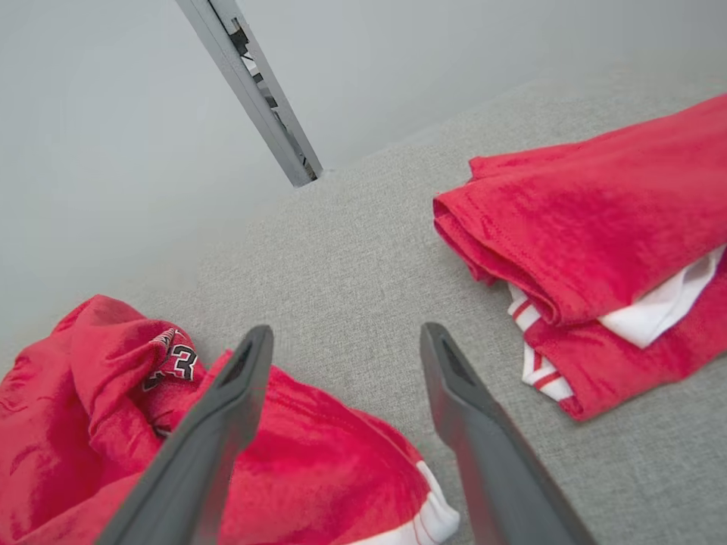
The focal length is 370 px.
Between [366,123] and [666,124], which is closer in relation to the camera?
[666,124]

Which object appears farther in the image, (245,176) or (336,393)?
(245,176)

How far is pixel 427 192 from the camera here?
29.4cm

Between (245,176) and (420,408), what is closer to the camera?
(420,408)

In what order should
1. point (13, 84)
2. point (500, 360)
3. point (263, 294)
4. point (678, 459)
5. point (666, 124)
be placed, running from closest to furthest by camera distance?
point (678, 459) → point (500, 360) → point (666, 124) → point (263, 294) → point (13, 84)

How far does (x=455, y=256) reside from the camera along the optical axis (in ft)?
0.76

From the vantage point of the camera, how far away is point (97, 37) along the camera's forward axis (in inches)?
20.55

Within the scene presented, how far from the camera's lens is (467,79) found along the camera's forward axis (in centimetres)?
63.3

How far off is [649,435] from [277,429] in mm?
151

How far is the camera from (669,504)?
125 mm

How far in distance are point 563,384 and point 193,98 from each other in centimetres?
64.4

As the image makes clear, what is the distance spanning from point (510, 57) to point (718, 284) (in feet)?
1.91

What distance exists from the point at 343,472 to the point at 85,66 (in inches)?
26.92

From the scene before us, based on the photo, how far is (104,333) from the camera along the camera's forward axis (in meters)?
0.21

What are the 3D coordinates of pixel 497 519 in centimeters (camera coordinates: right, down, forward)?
(2.2, 4.0, 5.8)

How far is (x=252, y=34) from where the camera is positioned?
0.56 m

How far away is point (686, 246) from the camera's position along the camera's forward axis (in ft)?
0.47

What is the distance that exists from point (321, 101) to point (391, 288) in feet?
1.64

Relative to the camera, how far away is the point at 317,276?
0.27m

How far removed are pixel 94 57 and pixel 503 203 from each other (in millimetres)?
640

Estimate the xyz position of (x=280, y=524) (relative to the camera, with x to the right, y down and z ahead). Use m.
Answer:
(-0.033, 0.100, 0.139)

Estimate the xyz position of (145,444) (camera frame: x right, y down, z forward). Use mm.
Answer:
(-111, 88, 177)

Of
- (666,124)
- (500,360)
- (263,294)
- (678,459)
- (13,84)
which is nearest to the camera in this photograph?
(678,459)
